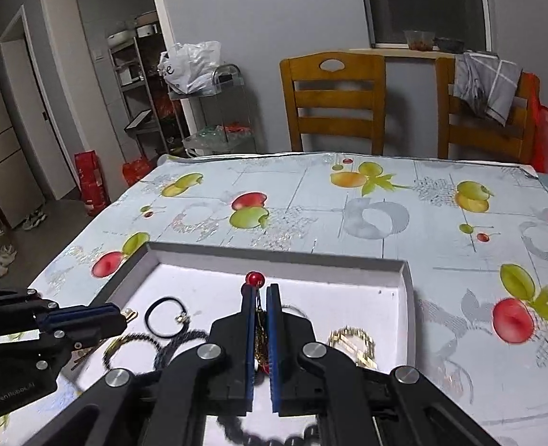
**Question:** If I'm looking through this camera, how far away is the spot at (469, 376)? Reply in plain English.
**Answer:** About 0.174 m from the camera.

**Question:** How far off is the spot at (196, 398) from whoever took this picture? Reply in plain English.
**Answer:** 0.061 m from the camera.

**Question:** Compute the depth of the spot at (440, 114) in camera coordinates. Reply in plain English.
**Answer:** Close to 0.891 m.

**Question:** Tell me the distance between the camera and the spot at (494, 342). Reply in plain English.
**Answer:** 0.189 m or so.

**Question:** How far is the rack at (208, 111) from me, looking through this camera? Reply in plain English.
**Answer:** Its depth is about 1.407 m.

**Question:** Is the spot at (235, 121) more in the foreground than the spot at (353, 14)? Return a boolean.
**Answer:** false

